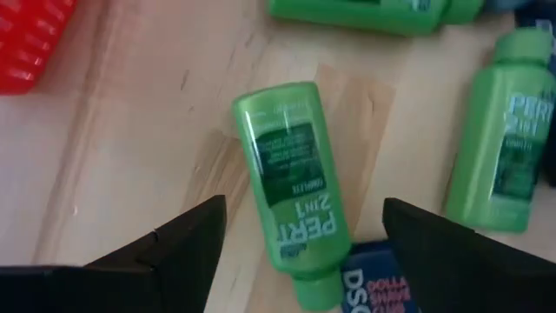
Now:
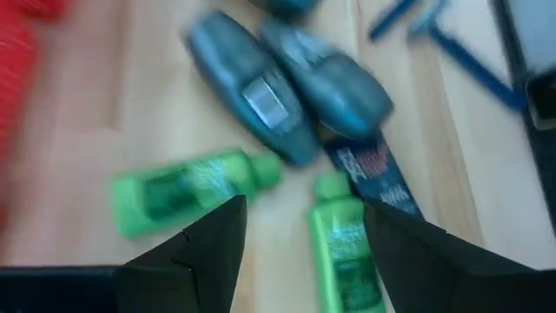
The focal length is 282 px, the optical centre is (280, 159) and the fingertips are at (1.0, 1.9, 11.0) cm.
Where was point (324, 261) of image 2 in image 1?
[484, 130]
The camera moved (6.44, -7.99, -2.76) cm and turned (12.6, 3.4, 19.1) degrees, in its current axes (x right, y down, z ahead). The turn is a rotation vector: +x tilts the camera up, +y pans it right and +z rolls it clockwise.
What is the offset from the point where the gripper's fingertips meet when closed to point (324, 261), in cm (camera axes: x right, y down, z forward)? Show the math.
Same point in image 1: (484, 130)
Lens distortion: small
Corrected for the turn = (484, 130) rotated by (-12.6, -3.4, -19.1) degrees = (446, 132)
Shift in y = 132 - 261 = -129 px
Pixels from centre = 132 - 159 = -27 px
Depth = (focal length * move down - pixels from centre * move ahead) / shift = (282 * (-7.99) - (-27) * (-2.76)) / (-129) = (-2253.18 - 74.52) / (-129) = -2327.7 / (-129) = 18.0 cm
Right of the camera = (x - centre x) * depth / focal length = (324 - 280) * 18.0 / 282 = 2.8 cm
Down from the camera = (y - centre y) * depth / focal length = (261 - 159) * 18.0 / 282 = 6.5 cm
Offset = (right, down, depth) - fingertips = (2.8, 6.5, 18.0) - (1.0, 1.9, 11.0) = (1.8, 4.6, 7.0) cm
Would closing now pinch that exact spot? no
